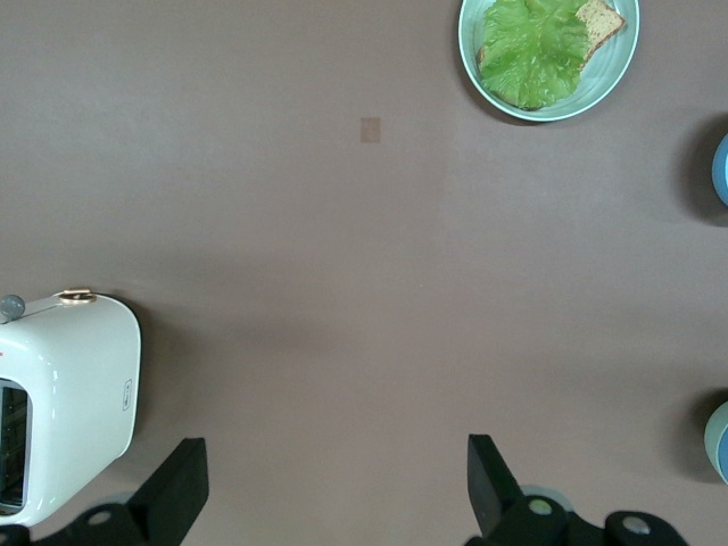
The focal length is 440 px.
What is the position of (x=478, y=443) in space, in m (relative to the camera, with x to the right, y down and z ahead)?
(0.036, 0.053, 0.141)

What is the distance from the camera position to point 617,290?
554mm

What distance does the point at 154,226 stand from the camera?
1.857 ft

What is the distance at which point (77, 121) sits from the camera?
0.549m

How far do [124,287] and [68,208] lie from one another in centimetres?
12.2

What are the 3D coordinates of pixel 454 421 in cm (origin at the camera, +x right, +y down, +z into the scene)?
(11.6, 19.3, 59.1)

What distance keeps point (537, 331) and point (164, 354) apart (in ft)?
1.627

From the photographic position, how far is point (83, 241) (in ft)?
1.881

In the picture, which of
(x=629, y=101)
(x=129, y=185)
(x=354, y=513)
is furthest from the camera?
(x=354, y=513)

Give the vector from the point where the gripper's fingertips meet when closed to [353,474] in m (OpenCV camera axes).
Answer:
(-0.010, 0.211, 0.446)

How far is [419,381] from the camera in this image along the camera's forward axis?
584 mm

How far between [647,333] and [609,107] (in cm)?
28.7

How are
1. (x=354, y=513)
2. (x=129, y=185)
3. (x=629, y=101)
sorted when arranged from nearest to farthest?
(x=629, y=101), (x=129, y=185), (x=354, y=513)

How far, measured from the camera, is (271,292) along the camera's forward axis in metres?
0.573

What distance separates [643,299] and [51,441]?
69.1 centimetres

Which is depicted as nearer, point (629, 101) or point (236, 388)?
point (629, 101)

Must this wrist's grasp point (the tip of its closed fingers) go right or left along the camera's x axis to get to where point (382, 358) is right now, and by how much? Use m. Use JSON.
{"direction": "right", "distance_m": 0.030}

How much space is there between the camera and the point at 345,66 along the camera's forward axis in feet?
1.722

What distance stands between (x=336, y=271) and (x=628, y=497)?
19.84 inches

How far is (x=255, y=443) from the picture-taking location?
1.997ft

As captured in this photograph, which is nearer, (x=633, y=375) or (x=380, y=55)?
(x=380, y=55)

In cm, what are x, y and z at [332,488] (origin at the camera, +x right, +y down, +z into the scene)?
(-4.9, 29.5, 61.5)

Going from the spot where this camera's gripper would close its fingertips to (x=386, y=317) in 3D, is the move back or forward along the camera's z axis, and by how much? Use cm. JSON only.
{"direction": "forward", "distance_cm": 40.8}

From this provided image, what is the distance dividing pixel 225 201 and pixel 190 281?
4.54 inches

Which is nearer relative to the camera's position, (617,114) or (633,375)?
(617,114)

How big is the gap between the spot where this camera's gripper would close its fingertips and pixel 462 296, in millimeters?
422

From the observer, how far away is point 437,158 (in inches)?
21.16
